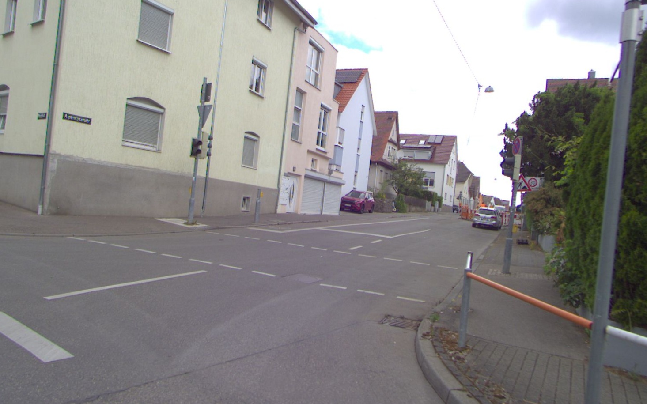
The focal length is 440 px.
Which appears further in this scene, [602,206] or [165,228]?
[165,228]

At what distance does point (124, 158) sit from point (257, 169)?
21.7 feet

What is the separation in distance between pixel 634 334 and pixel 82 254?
860cm

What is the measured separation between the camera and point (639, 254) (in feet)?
14.0

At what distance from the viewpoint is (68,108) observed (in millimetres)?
12195

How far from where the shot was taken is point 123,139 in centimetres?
1368

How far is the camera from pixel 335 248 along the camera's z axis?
41.2 ft

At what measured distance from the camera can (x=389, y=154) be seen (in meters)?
52.1

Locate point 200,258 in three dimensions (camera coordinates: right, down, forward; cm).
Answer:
(-256, 114, 903)

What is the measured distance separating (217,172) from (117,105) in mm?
4564

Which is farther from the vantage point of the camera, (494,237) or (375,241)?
(494,237)

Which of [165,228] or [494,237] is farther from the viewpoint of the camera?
[494,237]

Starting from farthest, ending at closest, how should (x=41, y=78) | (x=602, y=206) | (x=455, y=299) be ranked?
(x=41, y=78), (x=455, y=299), (x=602, y=206)

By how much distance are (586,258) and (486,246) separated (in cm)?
1229

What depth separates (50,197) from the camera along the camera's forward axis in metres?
12.0

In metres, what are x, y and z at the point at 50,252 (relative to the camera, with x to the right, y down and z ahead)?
(-5.05, 0.90, 8.00)

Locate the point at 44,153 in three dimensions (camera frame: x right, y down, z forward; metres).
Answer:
(-7.89, -1.30, 12.23)

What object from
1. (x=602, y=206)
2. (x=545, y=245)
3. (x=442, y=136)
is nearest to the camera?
(x=602, y=206)

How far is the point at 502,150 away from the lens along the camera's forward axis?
22.7 meters

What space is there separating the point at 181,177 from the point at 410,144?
60566mm

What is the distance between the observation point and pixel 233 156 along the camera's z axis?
58.2 ft

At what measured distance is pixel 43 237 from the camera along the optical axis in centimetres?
970

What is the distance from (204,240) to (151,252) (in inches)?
101
